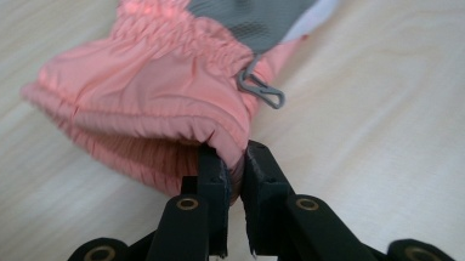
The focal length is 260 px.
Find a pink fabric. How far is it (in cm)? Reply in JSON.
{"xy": [165, 106], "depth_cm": 10.3}
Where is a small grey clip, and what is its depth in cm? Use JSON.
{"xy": [261, 90], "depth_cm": 12.8}
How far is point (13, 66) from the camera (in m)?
0.156
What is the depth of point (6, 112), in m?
0.149
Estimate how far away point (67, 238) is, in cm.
13.2
